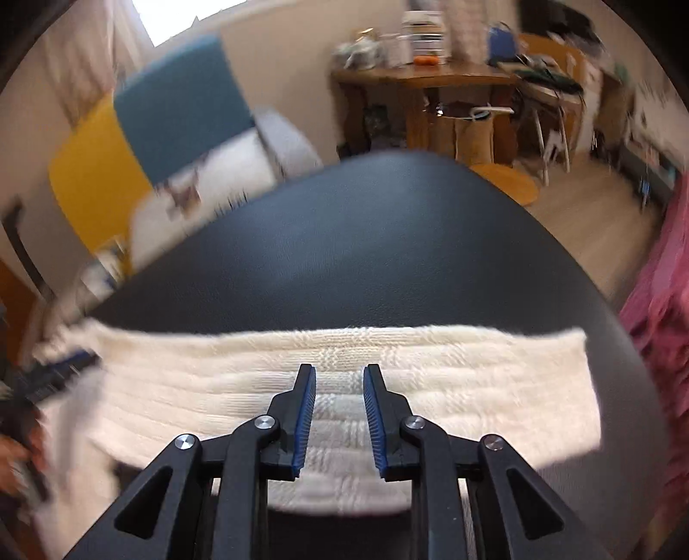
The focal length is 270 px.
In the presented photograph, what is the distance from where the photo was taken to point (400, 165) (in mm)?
271

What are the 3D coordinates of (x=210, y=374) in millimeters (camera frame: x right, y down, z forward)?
(-94, 55, 171)

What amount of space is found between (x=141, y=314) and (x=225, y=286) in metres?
0.118

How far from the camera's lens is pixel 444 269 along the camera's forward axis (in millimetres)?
178

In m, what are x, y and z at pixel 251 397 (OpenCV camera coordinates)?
(-0.056, 0.063, 0.155)

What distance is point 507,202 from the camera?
0.670 feet

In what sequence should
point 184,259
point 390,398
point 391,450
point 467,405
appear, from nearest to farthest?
point 391,450 < point 390,398 < point 467,405 < point 184,259

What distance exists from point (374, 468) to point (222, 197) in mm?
590

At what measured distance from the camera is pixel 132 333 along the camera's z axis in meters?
0.217

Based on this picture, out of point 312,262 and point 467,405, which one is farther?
point 312,262

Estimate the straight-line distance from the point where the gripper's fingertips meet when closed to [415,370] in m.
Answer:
0.045

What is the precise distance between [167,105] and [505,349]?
0.922 meters

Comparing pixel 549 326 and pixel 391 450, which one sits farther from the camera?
pixel 549 326

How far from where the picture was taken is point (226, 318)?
19.7cm

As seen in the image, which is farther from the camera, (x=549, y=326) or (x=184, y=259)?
(x=184, y=259)

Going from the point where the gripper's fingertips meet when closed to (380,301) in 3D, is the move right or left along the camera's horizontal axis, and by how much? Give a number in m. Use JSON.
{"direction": "right", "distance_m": 0.026}

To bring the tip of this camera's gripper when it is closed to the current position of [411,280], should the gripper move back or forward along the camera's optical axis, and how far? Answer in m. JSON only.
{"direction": "forward", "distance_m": 0.050}

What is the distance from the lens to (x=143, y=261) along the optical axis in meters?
0.530

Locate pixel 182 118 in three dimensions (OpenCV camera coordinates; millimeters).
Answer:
(-460, -528, 539)

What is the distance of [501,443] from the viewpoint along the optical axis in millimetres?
62

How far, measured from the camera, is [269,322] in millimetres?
186

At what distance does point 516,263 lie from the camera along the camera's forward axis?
0.544 feet

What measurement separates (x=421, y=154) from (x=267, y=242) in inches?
8.35

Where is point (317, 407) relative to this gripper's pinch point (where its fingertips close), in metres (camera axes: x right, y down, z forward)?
(-0.014, 0.025, 0.013)

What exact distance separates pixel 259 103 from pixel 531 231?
1062 mm

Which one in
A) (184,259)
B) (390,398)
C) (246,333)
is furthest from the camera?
(184,259)

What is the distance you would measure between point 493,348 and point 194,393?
0.205 metres
